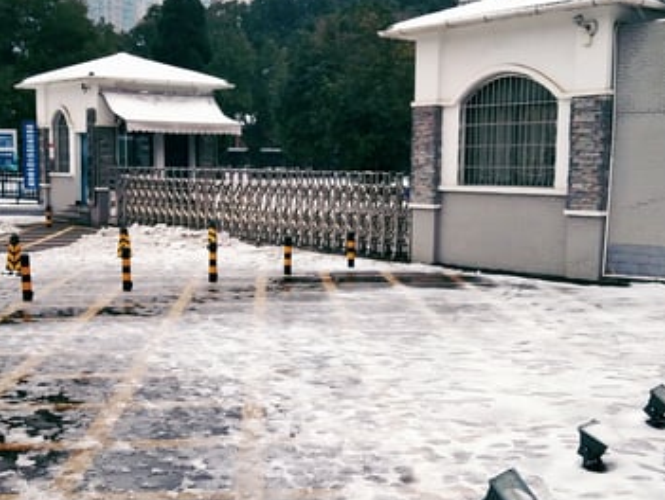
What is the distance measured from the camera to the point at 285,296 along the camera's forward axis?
44.9 ft

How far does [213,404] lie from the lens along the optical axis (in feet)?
25.6

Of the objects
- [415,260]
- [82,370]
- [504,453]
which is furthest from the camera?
[415,260]

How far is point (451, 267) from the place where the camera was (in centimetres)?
1692

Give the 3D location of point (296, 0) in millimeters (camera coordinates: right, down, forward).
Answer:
(-3245, -22292, 75894)

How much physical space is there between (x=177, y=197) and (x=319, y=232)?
597 cm

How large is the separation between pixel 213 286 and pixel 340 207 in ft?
16.7

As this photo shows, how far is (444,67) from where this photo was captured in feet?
54.5

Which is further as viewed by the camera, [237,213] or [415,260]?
[237,213]

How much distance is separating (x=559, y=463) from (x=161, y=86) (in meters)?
23.5

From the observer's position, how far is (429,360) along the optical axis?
372 inches

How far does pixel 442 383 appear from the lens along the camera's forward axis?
850cm

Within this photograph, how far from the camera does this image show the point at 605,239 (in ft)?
48.4

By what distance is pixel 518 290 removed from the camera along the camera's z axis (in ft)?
46.9

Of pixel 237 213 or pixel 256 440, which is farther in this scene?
pixel 237 213

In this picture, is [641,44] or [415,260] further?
[415,260]

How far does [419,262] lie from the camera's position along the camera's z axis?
17460 millimetres

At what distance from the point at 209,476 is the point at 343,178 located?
13.3 meters

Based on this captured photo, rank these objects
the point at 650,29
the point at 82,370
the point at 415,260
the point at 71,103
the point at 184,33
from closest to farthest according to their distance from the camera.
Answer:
1. the point at 82,370
2. the point at 650,29
3. the point at 415,260
4. the point at 71,103
5. the point at 184,33

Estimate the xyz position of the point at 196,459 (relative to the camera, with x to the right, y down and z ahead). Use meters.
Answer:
(-1.03, 1.58, 6.41)

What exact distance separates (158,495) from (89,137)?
21.9 meters

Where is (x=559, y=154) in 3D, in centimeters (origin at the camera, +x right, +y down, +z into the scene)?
(396, -167, 1500)

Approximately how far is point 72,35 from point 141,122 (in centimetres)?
2260
